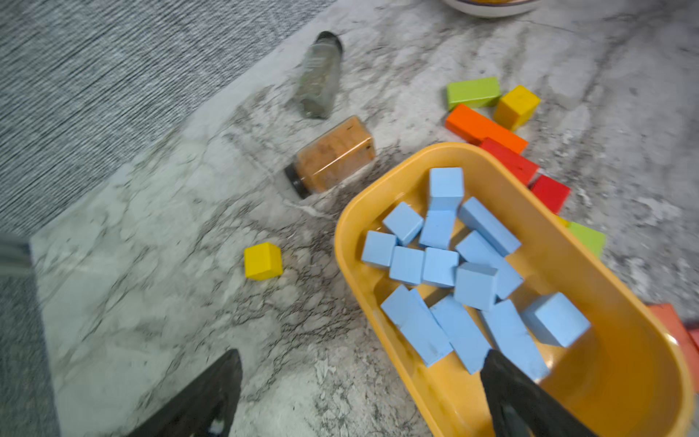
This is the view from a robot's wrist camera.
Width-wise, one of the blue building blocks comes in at 2.8 centimeters.
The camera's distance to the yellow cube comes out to 25.9 centimeters.
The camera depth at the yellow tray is 18.1 centimeters.
